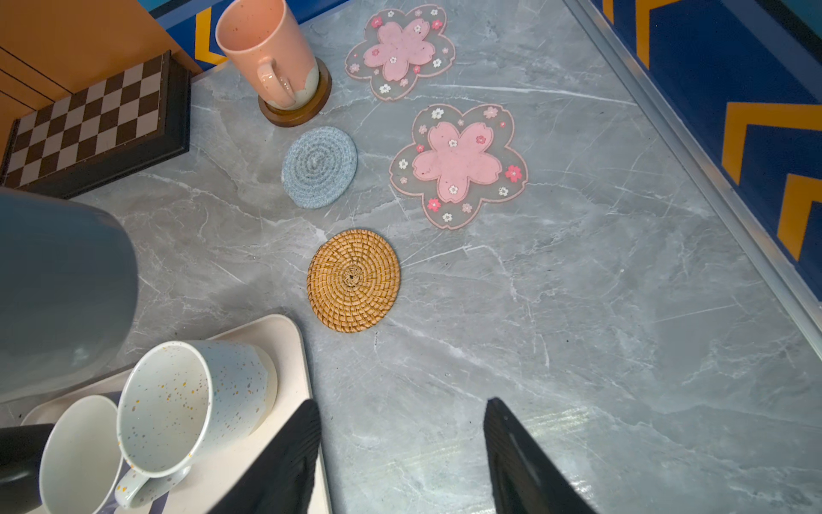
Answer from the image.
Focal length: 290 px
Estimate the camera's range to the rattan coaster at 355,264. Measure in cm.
32.2 centimeters

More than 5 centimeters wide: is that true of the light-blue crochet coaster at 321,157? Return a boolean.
true

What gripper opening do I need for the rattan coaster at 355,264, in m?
0.106 meters

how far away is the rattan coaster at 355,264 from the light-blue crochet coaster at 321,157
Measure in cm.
14.4 centimeters

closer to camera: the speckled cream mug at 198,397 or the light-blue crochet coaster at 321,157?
the speckled cream mug

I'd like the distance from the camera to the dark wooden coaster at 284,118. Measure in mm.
398 millimeters

